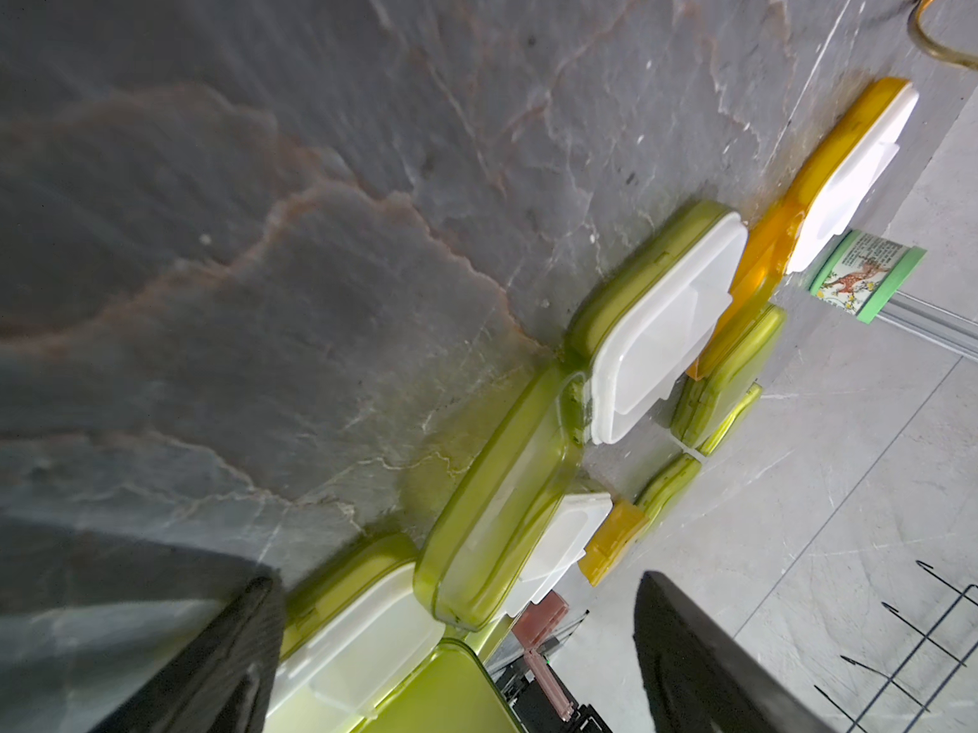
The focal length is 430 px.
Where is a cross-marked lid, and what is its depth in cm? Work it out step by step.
Location: (641, 330)
Endpoints: (587, 390), (746, 229)
Size in the image = sqrt((746 - 587)^2 + (390 - 229)^2) = 226 px
Actual size: about 6.4 cm
Depth = focal length * actual size / size in the image = 430 * 6.4 / 226 = 12.2 cm
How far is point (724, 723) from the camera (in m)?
0.064
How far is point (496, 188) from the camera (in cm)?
7.6
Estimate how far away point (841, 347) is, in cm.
74.8
